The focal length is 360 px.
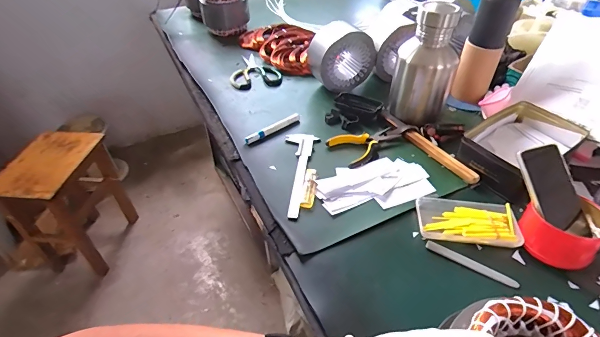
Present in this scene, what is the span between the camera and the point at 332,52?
817 millimetres

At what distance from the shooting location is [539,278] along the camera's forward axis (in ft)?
1.712

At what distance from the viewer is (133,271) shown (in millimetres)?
1398

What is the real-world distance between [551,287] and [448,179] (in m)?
0.230

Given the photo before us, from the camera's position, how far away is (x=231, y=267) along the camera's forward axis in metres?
1.421

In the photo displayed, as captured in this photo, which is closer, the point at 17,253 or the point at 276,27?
the point at 276,27

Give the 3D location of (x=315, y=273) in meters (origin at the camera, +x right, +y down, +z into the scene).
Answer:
(0.022, 0.152, 0.521)

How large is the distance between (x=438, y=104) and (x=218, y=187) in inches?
46.59

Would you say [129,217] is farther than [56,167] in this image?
Yes

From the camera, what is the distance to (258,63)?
3.307 feet

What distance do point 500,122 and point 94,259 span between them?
143.3 centimetres

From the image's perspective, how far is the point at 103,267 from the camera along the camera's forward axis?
54.04 inches

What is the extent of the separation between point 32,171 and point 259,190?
93.2cm

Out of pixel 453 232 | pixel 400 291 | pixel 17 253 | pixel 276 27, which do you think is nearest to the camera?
pixel 400 291

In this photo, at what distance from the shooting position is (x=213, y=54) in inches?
42.47

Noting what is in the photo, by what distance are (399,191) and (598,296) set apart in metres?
0.306

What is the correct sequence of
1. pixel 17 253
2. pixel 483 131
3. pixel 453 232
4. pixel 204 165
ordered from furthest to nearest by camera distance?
pixel 204 165 > pixel 17 253 > pixel 483 131 > pixel 453 232

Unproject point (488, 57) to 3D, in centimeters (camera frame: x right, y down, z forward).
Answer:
(43.0, -25.3, 81.8)

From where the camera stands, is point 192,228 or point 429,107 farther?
point 192,228

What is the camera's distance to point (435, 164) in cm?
69.6

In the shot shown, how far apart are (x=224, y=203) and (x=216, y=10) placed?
84.1 cm

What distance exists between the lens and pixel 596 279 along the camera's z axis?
516 mm

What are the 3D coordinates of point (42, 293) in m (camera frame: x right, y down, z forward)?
(-1.026, 0.498, 1.431)
